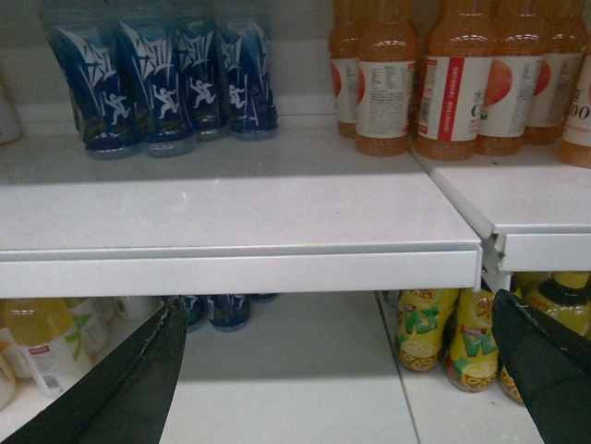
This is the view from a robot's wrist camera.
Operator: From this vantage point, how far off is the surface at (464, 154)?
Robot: I'd say 402 millimeters.
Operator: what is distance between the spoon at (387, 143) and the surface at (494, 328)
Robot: I can't tell, because I don't see any spoon.
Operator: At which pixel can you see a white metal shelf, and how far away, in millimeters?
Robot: (232, 268), 277 millimeters
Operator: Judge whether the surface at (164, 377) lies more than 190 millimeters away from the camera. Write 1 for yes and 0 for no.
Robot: 0
